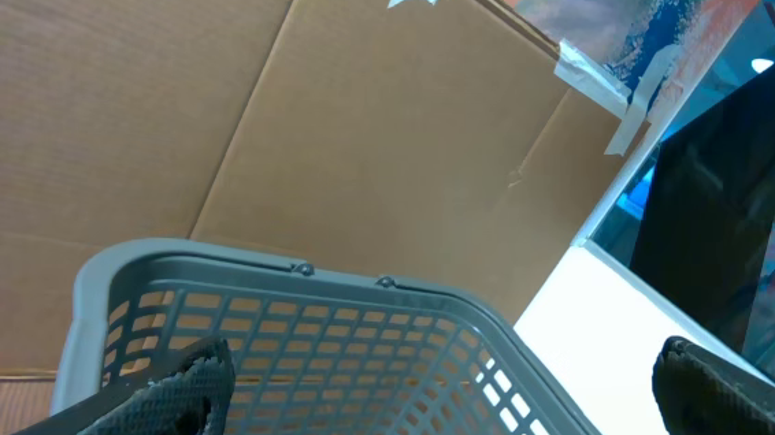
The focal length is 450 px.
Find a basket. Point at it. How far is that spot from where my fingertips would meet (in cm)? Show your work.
Where the fingertips would meet: pixel (437, 361), depth ≈ 9.5 cm
Basket: pixel (381, 365), depth ≈ 53.4 cm
Forward = object depth - fingertip depth = 53.4 - 9.5 = 43.9 cm
Right of the fingertips ≈ -7.1 cm
Down from the fingertips ≈ 16.0 cm
Total distance = √(forward² + right² + down²) = √(43.9² + (-7.1)² + 16.0²) = 47.3 cm
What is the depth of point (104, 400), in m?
0.066
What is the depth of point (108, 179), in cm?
38.9
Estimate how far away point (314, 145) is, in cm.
46.8
